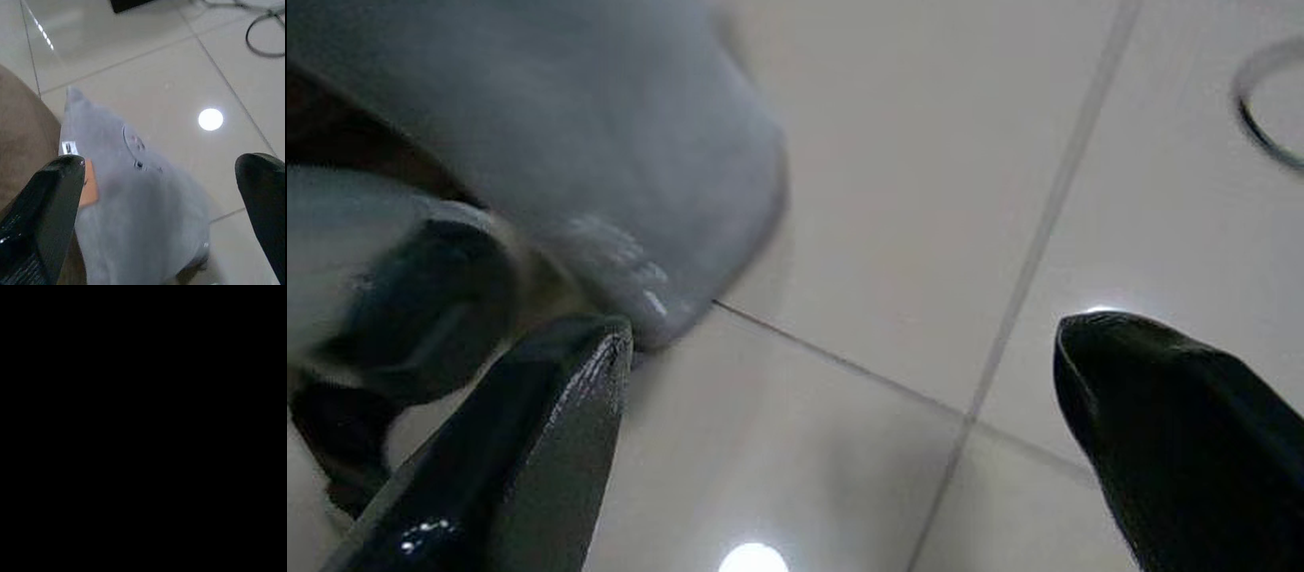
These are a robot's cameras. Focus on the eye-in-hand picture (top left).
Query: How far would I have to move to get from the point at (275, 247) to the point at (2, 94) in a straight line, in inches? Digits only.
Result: 14.0
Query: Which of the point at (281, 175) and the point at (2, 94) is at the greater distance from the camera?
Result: point at (2, 94)
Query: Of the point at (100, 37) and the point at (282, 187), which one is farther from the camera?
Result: point at (100, 37)
